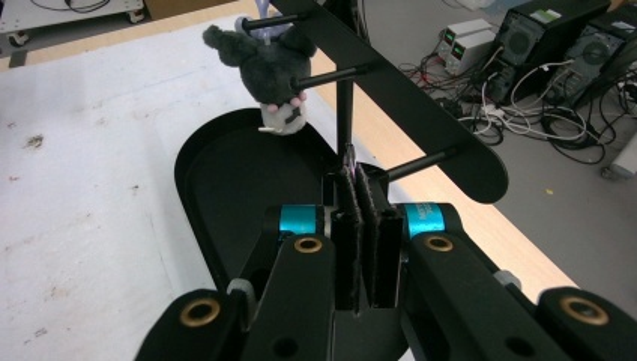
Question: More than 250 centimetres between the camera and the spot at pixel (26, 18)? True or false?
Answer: False.

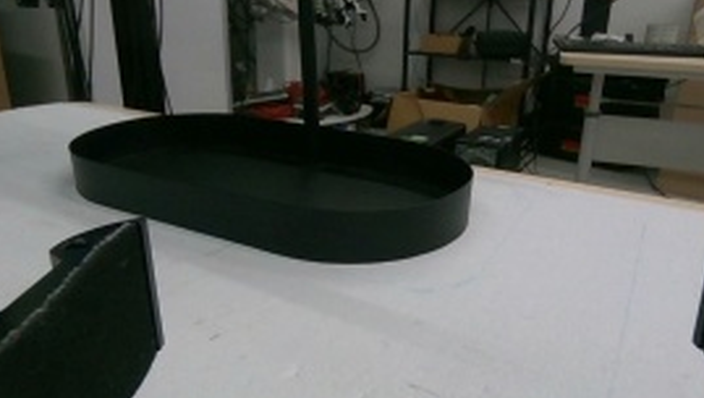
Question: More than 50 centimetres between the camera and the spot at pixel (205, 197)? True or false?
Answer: False.

